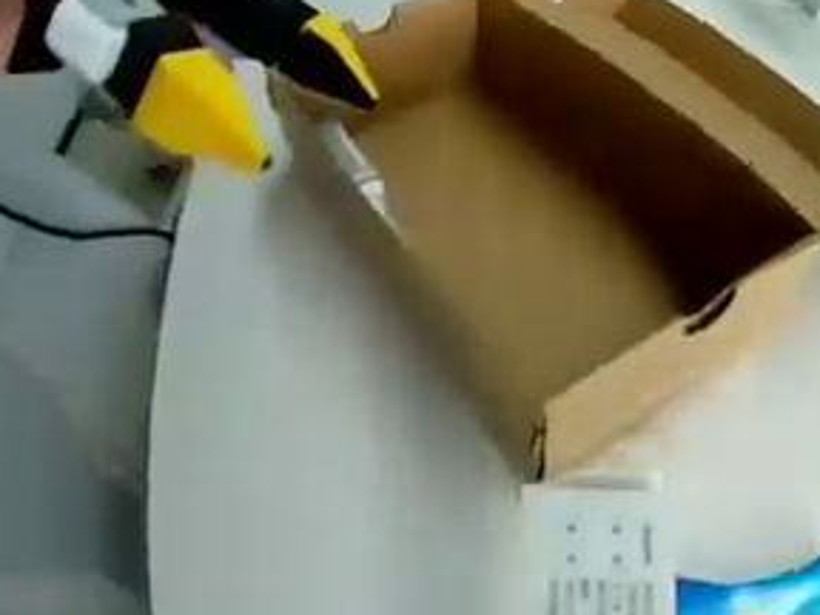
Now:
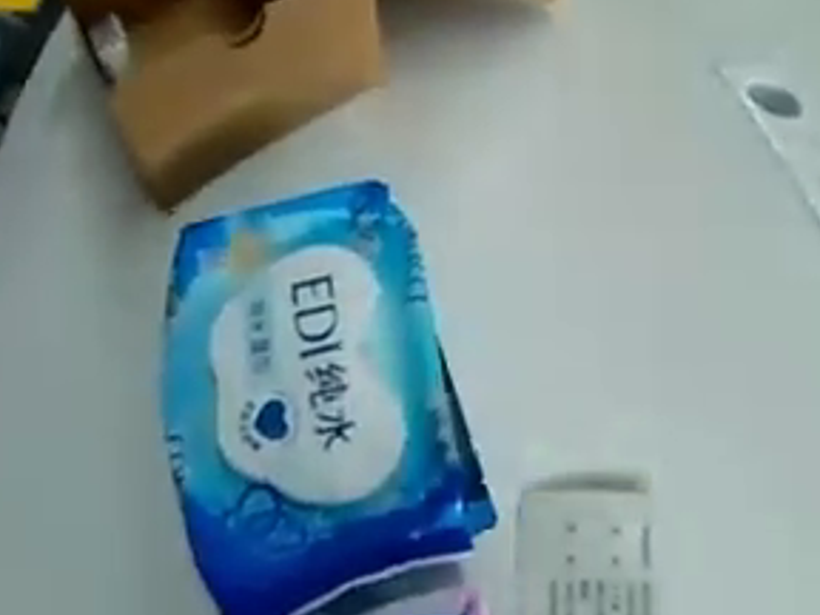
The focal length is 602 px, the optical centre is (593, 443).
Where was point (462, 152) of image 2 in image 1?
out of view
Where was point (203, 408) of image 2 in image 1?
out of view
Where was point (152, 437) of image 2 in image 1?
out of view
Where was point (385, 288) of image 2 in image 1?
out of view
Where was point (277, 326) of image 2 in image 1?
out of view
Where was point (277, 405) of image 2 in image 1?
out of view
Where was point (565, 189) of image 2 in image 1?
out of view
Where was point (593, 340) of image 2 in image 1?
out of view
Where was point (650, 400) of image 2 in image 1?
out of view
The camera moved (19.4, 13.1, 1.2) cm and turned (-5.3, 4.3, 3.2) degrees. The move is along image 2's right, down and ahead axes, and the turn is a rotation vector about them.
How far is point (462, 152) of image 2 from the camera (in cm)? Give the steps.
In image 1: out of view, so can't triangulate
Depth by eye ~ 29.7 cm
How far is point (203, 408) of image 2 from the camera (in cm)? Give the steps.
In image 1: out of view, so can't triangulate
Depth by eye ~ 19.7 cm
